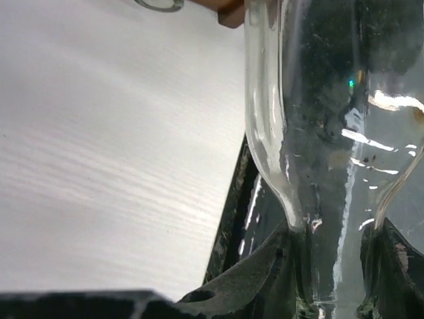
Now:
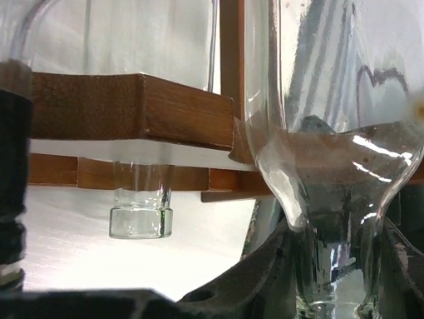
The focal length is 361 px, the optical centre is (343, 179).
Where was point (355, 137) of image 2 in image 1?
moved
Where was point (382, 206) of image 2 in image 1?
moved
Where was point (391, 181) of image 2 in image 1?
moved
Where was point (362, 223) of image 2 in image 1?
moved
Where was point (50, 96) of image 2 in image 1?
out of view
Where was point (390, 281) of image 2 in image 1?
on the gripper
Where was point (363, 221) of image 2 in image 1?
moved
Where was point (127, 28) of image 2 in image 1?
out of view
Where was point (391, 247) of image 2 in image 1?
on the gripper
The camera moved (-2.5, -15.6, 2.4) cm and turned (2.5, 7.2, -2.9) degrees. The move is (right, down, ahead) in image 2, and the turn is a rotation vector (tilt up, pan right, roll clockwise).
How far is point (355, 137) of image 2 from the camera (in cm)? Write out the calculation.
In image 1: it moved, so can't triangulate
Depth by eye ≈ 9.9 cm
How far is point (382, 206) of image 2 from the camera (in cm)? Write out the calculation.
In image 1: it moved, so can't triangulate
Depth by eye ≈ 11.1 cm
